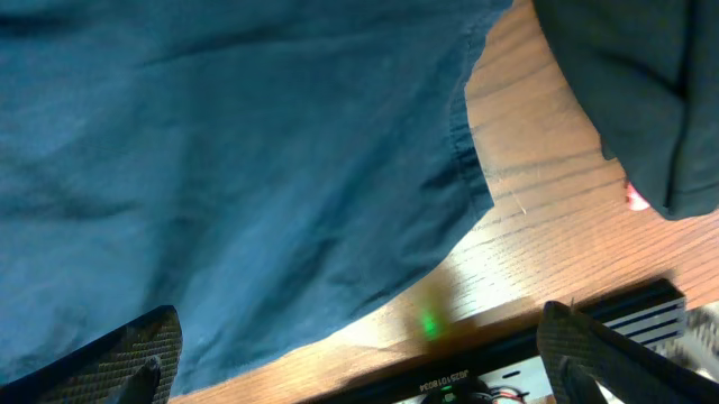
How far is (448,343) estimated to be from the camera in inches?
12.72

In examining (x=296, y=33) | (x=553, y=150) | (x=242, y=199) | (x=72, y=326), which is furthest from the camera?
(x=72, y=326)

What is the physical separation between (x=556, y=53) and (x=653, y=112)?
0.063m

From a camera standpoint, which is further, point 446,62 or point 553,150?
point 553,150

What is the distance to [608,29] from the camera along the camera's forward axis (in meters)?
0.174

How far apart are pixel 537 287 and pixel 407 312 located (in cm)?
10.6

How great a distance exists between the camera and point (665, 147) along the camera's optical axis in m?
0.204

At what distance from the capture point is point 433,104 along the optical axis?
0.601 feet

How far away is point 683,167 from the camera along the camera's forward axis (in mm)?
209

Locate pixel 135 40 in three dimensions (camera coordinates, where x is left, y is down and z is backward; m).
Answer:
(0.098, -0.071, -0.160)

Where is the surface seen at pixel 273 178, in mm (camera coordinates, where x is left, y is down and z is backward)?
(41, -11, -182)

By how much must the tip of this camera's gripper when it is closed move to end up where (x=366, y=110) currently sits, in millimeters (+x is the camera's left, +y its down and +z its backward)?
(-5, -77, -77)

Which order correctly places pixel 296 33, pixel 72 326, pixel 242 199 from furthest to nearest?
pixel 72 326
pixel 242 199
pixel 296 33

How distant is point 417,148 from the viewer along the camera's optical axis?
0.650 feet

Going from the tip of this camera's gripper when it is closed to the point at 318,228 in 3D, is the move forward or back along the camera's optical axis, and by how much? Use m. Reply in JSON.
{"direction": "forward", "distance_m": 0.108}

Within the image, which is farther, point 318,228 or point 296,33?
point 318,228

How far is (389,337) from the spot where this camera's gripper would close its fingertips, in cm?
23.3

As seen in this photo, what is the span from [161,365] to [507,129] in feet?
0.658

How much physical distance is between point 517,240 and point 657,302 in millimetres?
140

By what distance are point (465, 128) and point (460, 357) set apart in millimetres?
221

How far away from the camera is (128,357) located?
7.6 cm

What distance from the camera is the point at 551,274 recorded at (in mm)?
283

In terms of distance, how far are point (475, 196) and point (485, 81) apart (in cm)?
6.4

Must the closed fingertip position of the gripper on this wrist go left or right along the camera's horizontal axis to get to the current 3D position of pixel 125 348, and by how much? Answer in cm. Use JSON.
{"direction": "left", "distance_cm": 4.8}

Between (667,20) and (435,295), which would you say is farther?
(435,295)

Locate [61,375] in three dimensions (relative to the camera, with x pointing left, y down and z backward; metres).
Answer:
(0.051, 0.030, -0.062)

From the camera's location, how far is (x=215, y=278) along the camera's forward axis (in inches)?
8.23
